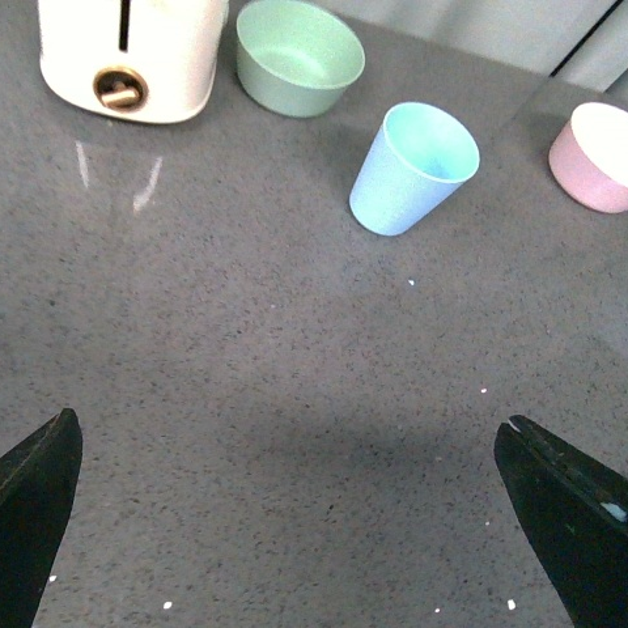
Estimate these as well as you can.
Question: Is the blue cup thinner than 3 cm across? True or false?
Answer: false

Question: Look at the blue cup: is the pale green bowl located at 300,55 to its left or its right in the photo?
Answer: left

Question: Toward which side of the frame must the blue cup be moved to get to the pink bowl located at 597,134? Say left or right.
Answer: right

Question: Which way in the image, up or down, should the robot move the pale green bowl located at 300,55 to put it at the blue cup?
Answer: down

